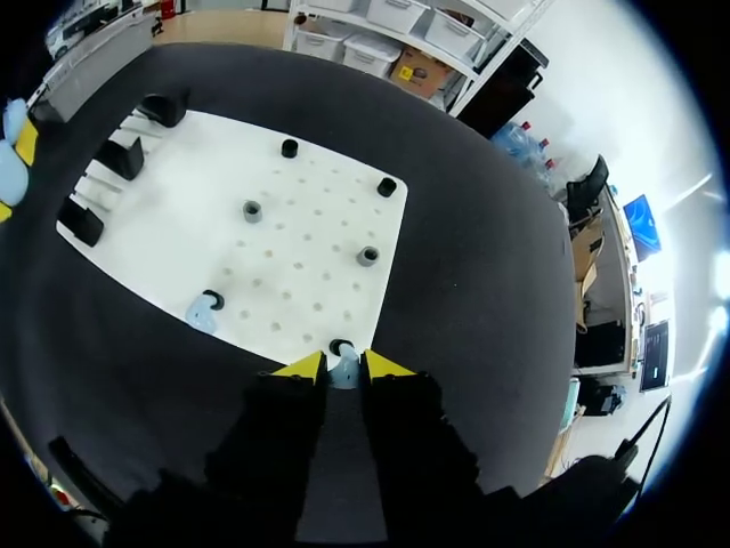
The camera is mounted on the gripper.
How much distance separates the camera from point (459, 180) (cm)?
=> It's roughly 22.5 cm from the lens.
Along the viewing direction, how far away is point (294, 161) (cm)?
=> Its depth is about 16.7 cm.
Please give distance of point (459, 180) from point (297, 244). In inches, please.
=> Around 7.2 in.
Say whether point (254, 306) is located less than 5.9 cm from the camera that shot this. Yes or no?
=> No.
